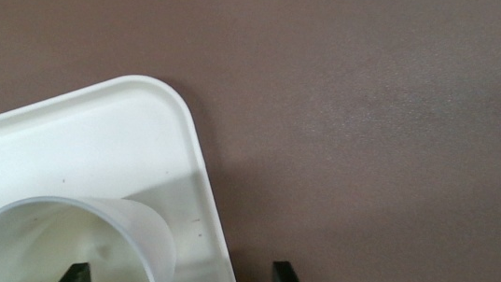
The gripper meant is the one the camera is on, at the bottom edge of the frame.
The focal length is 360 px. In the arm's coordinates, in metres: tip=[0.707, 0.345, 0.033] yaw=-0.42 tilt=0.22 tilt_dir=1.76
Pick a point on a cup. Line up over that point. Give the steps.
Cup: pixel (14, 256)
Going straight down, the gripper lands at: (180, 272)
Gap right in the image ≈ -0.069 m
Gap up in the image ≈ 0.010 m
Image right, in the arm's axes = (cos(yaw), sin(yaw)) = (cos(-0.42), sin(-0.42)) = (0.913, -0.408)
Image up, in the arm's axes = (-sin(yaw), cos(yaw)) = (0.408, 0.913)
Move = gap right * image right + gap up * image up = -0.069 * (0.913, -0.408) + 0.010 * (0.408, 0.913) = (-0.059, 0.037) m
Target = tip + move = (0.707, 0.345) + (-0.059, 0.037) = (0.648, 0.382) m
Length of the move = sqrt((-0.059)^2 + 0.037^2) = 0.070 m
Lined up already (within 0.02 m)? 0.070 >= 0.02, so no
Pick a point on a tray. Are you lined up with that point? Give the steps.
Tray: pixel (116, 138)
Going straight down, the gripper lands at: (180, 272)
Gap right in the image ≈ -0.042 m
Gap up in the image ≈ 0.063 m
Image right, in the arm's axes = (cos(yaw), sin(yaw)) = (cos(-0.42), sin(-0.42)) = (0.913, -0.408)
Image up, in the arm's axes = (-sin(yaw), cos(yaw)) = (0.408, 0.913)
Move = gap right * image right + gap up * image up = -0.042 * (0.913, -0.408) + 0.063 * (0.408, 0.913) = (-0.013, 0.075) m
Target = tip + move = (0.707, 0.345) + (-0.013, 0.075) = (0.694, 0.420) m
Length of the move = sqrt((-0.013)^2 + 0.075^2) = 0.076 m
Lined up (within 0.02 m)? 0.076 >= 0.02, so no
